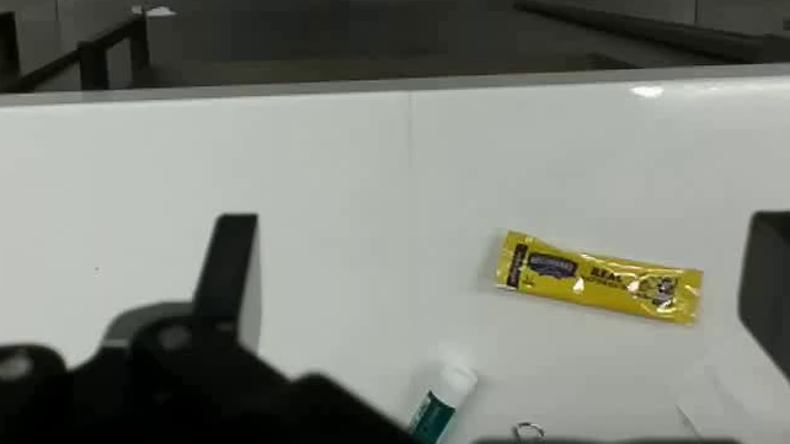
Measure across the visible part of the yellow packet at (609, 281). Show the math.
Actual size ≈ 10.6 cm
Edge pixels: (497, 258), (699, 300)
Size in pixels = √((699 - 497)² + (300 - 258)²) = 206 px
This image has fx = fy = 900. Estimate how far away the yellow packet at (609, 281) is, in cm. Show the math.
Distance = focal length × actual size / size in pixels = 900 × 10.6 / 206 = 46.3 cm
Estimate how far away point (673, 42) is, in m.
0.78
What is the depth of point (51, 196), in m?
0.44
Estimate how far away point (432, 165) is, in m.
0.45
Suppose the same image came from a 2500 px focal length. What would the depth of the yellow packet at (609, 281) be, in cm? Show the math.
Distance = focal length × actual size / size in pixels = 2500 × 10.6 / 206 = 128.6 cm
